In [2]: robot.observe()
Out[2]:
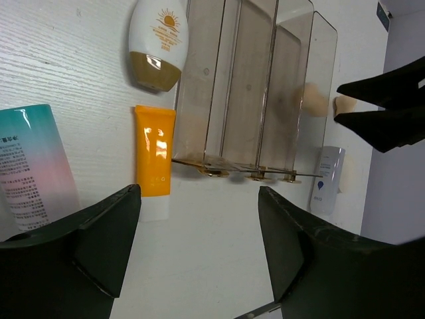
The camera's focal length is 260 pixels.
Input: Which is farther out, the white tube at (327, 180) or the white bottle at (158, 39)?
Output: the white tube
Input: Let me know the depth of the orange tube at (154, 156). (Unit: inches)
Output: approximately 10.3 in
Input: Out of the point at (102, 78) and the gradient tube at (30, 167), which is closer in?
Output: the gradient tube at (30, 167)
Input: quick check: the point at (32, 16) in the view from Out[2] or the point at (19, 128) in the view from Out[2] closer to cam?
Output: the point at (19, 128) in the view from Out[2]
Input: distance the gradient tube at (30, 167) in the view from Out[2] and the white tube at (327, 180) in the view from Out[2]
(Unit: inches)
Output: approximately 18.6 in
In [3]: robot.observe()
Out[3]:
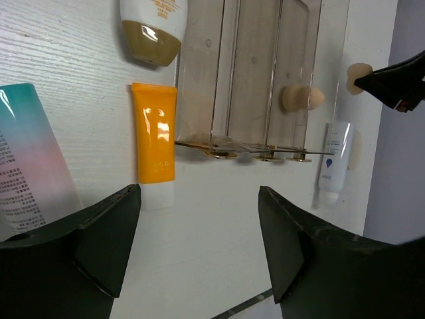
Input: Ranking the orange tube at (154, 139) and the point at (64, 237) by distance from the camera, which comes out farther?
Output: the orange tube at (154, 139)
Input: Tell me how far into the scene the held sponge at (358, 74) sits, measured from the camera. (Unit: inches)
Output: approximately 18.2 in
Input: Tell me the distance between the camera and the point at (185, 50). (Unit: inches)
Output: approximately 10.4 in
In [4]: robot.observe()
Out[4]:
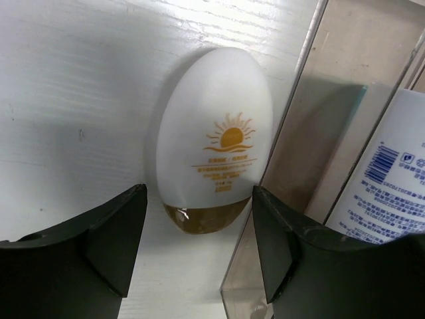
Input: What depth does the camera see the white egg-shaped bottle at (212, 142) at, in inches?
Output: approximately 4.9 in
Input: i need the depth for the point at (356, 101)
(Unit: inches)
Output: approximately 6.1 in
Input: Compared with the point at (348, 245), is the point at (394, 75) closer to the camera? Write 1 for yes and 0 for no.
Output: 0
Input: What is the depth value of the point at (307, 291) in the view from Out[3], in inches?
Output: approximately 2.9 in
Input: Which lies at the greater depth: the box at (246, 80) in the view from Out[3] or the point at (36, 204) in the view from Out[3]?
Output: the box at (246, 80) in the view from Out[3]
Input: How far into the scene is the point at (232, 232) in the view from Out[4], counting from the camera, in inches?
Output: approximately 7.3 in
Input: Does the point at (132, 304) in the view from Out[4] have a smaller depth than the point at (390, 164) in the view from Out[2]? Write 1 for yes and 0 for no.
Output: 1
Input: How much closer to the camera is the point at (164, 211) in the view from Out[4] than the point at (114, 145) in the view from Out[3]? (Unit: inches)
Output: 2.6 in
